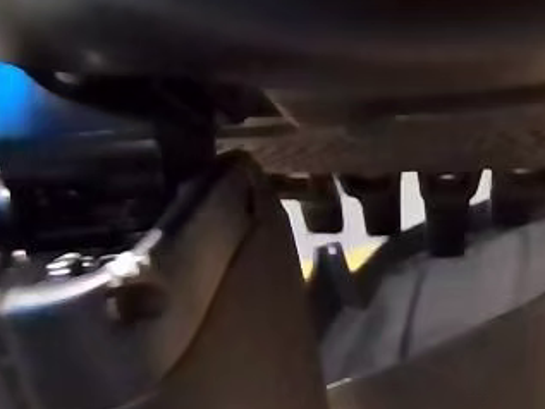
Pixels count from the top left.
### How far does the camera sit from point 257,402?
2.4 inches or so.

### Camera-to-point 538,184 range?
About 4.2 inches.

### Would point 432,134 be more than 7 inches from the camera in this shot? (yes/no)
no

### Is point 203,382 in excess of 3 inches from the lens? (yes/no)
no

### Point 9,140 — depth?
Depth: 2.4 inches.

